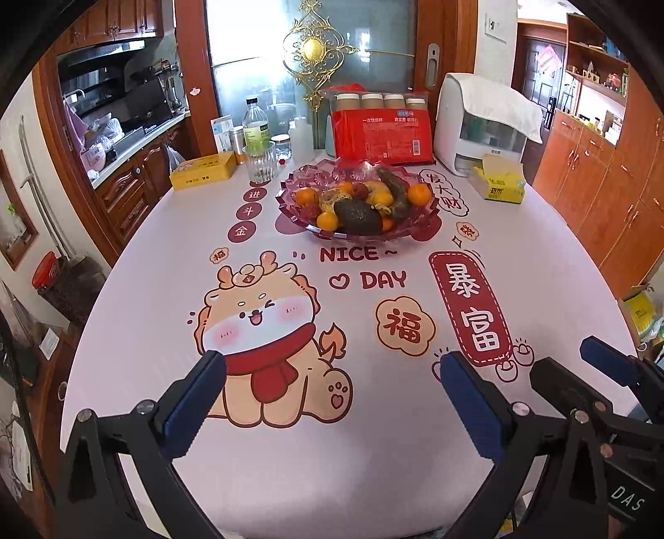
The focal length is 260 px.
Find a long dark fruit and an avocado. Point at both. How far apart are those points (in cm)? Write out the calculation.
Long dark fruit: pixel (396, 193), depth ≈ 42.7 cm
Avocado: pixel (358, 217), depth ≈ 36.9 cm
Difference in the image plane ≈ 9.9 cm
Depth difference = 42.7 − 36.9 = 5.8 cm
Straight-line distance = √(difference in the image plane² + depth difference²) = √(9.9² + 5.8²) = 11.5 cm
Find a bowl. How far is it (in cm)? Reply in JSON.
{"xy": [291, 199], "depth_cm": 41.3}
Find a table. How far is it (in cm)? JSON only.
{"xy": [374, 477], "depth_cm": 20.3}
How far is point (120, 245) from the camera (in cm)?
103.5
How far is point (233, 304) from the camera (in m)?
0.348
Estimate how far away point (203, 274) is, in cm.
38.8
